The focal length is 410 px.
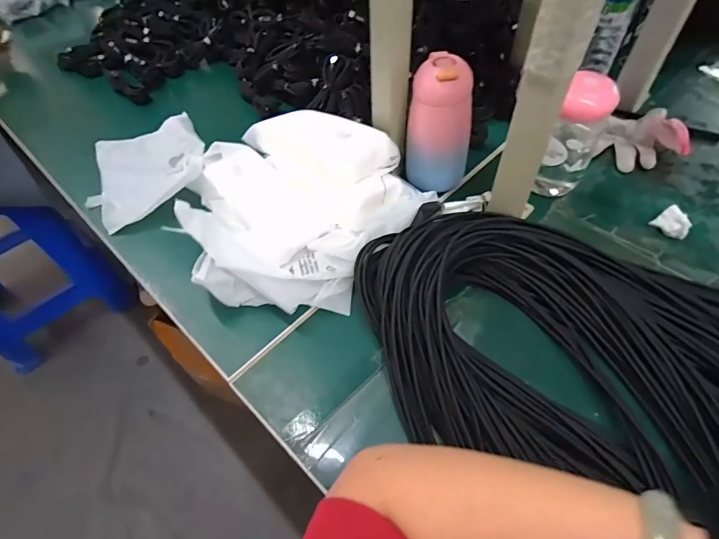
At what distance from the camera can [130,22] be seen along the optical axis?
84.4 cm

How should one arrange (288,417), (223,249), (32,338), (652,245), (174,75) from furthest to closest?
1. (32,338)
2. (174,75)
3. (652,245)
4. (223,249)
5. (288,417)

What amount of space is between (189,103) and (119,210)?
366 millimetres

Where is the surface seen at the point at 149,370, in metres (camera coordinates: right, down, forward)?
(-0.626, 0.301, 1.205)

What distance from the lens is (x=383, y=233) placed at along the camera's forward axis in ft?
1.510

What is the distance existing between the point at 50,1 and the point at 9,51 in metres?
0.232

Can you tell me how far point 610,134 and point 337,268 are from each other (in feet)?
1.401

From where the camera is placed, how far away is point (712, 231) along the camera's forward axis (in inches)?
18.85

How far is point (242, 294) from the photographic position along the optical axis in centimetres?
42.8

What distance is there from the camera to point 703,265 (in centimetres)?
45.8

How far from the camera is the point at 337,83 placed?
0.590 metres

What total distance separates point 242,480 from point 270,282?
39.97 inches

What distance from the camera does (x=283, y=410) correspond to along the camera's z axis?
38.2 centimetres

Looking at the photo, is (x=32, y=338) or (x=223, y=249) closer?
(x=223, y=249)

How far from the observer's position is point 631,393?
1.198ft

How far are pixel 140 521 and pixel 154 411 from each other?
0.869 feet

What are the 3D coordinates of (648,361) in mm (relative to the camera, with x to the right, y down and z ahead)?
(251, 80, 365)

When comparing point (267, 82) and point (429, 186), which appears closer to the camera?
point (429, 186)

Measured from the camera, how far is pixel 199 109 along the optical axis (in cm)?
81.9

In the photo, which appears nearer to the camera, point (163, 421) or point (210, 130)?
point (210, 130)

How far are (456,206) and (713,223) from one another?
0.291 meters

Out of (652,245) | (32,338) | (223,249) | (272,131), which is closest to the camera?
(223,249)

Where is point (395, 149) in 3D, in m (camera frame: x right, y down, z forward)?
(0.042, -0.140, 0.482)
